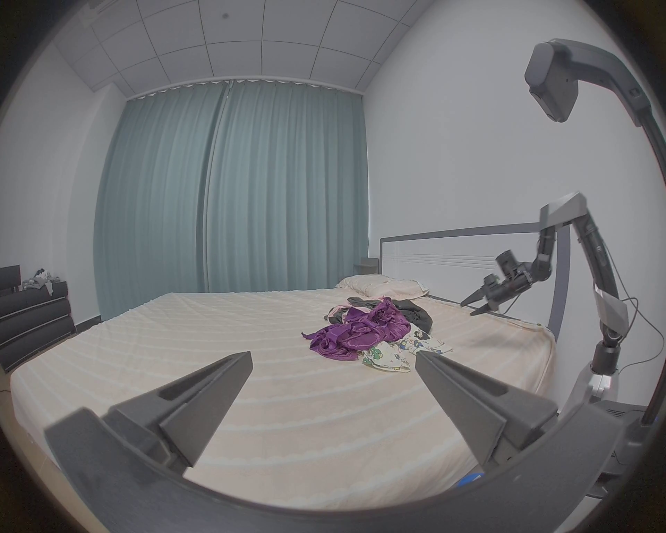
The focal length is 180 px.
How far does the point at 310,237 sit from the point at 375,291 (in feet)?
3.257

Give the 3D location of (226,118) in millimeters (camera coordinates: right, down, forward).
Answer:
(-1159, -1638, 1465)

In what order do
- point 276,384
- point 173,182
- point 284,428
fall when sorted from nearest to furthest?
point 284,428 → point 276,384 → point 173,182

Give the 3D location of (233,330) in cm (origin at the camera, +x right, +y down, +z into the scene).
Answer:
(-41.2, 27.1, 68.4)

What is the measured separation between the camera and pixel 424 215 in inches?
47.71

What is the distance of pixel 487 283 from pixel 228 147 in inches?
89.74

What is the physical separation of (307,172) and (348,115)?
1039 mm

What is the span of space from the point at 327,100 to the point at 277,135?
0.874m

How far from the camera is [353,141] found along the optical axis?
6.278ft

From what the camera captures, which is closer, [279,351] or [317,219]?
[279,351]

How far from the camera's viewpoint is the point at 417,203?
1.269 metres

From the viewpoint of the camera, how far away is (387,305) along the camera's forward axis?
2.138ft

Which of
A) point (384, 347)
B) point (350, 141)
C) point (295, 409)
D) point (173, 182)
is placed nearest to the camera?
point (295, 409)

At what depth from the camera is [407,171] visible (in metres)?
1.350

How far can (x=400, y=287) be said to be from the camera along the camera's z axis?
1.158 m

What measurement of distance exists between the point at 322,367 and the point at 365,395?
149mm

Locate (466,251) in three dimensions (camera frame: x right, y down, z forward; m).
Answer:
(0.768, -0.084, 0.873)

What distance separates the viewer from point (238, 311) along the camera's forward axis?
0.932m

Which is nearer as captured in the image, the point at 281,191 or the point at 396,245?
the point at 396,245

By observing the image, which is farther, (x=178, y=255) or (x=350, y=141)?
(x=350, y=141)

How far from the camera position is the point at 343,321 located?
71.8 centimetres

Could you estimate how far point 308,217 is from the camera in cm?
182.4

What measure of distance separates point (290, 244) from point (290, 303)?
32.99 inches
